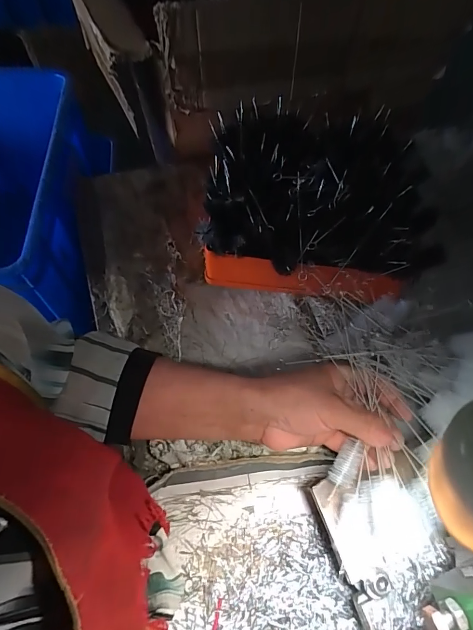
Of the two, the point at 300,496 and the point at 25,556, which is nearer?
the point at 25,556

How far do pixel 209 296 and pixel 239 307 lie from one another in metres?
0.042

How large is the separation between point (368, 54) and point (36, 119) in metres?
0.564

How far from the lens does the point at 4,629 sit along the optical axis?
6.79 inches

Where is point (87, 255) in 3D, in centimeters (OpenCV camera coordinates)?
(-19.8, -7.7, 53.3)

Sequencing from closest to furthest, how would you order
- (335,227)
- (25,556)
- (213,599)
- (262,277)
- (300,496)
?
(25,556) < (213,599) < (300,496) < (335,227) < (262,277)

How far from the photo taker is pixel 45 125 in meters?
0.712

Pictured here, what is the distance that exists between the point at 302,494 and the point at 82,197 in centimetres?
47.7

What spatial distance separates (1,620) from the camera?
172 mm

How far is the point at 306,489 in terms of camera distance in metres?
0.366

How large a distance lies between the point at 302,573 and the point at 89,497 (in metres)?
0.218

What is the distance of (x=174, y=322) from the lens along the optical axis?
46.2 cm

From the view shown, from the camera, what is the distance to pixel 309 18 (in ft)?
1.879

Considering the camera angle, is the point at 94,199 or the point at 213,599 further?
the point at 94,199

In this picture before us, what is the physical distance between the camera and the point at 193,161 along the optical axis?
0.629 metres

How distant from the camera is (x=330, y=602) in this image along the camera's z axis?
1.014ft

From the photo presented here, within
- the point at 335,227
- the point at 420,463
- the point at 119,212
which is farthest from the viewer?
the point at 119,212

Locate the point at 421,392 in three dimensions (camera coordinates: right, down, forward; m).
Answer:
(0.156, 0.066, 0.299)

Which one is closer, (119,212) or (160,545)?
(160,545)

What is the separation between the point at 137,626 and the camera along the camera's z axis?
0.804 ft

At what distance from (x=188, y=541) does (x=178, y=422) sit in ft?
0.425

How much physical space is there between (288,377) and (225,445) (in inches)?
5.51

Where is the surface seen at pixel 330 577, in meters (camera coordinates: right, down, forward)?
(0.086, 0.239, 0.322)
